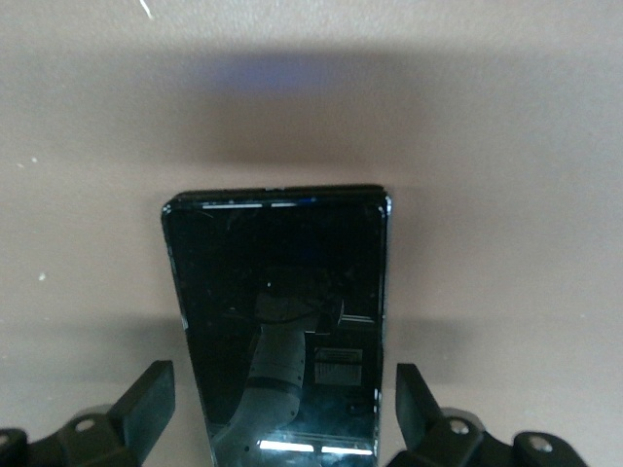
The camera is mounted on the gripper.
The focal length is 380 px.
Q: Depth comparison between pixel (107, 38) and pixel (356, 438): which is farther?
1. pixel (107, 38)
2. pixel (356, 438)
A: 2.
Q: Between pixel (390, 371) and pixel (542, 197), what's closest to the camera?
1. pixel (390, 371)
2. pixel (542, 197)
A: 2.
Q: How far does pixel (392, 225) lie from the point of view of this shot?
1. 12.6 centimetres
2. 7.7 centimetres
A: 1.
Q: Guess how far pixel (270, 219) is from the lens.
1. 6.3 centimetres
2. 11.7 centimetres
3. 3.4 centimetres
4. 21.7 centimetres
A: 2.
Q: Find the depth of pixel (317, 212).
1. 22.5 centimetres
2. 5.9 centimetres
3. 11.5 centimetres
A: 3.
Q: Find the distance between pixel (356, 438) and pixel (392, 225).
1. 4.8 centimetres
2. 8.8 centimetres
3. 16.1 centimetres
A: 2.
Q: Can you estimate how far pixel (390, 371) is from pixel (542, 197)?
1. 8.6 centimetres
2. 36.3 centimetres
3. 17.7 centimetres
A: 1.
